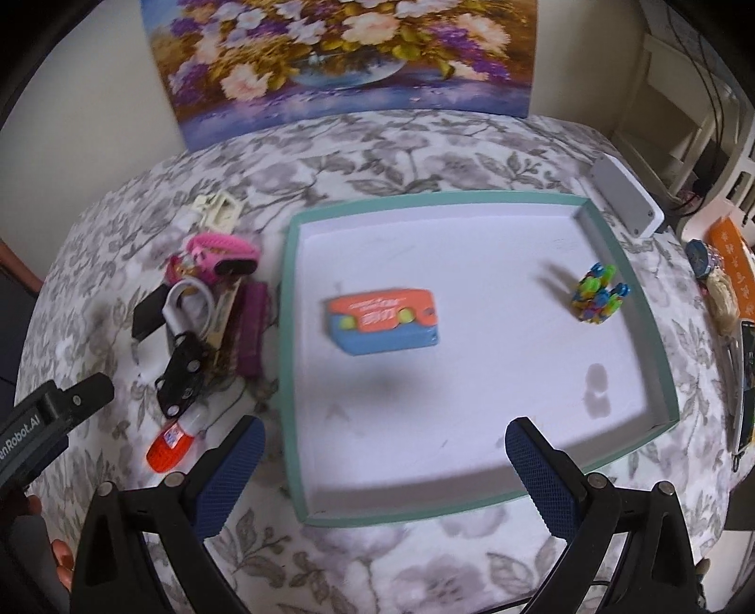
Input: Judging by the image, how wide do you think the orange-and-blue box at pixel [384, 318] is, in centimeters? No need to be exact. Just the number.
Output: 4
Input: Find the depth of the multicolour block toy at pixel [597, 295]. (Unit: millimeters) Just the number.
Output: 170
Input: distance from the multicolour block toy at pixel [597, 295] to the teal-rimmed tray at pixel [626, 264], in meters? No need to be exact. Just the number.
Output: 0.08
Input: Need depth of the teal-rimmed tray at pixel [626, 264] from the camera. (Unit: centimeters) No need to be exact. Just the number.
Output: 19
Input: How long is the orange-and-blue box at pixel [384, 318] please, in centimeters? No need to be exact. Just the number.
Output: 7
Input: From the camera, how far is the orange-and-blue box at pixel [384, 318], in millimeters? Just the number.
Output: 190
